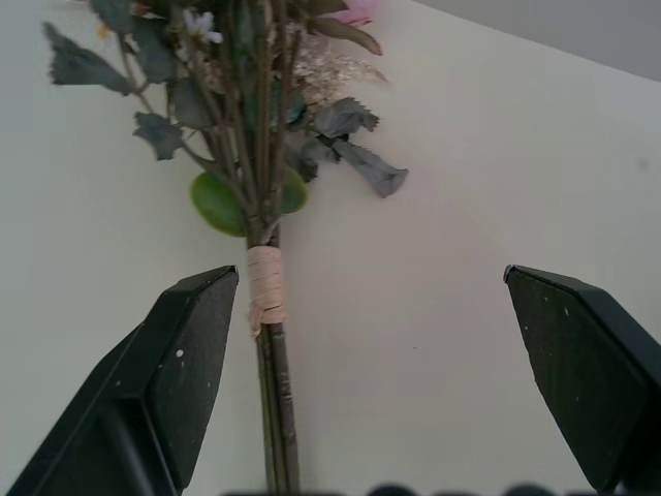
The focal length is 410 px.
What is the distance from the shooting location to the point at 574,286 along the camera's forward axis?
0.076 meters

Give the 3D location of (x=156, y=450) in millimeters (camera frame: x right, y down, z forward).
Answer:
(-26, 31, 61)

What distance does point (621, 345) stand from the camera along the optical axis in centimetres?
6.3

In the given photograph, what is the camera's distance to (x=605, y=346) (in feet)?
0.215

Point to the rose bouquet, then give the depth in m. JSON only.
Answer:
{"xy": [256, 145], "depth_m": 0.175}

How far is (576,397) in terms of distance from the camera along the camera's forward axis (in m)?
0.074

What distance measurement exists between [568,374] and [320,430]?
116mm

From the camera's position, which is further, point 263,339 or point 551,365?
point 263,339

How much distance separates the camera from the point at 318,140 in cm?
22.3

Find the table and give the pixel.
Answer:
(455, 177)

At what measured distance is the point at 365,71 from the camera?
239mm

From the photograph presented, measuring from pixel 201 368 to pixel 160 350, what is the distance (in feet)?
0.053

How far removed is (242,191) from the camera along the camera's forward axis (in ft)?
0.576

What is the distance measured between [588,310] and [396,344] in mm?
117

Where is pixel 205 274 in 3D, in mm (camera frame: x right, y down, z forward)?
(-29, 6, 94)

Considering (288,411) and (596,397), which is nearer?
(596,397)

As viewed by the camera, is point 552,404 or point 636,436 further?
point 552,404

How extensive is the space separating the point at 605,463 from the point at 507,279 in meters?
0.045

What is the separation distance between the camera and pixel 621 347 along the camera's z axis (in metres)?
0.063
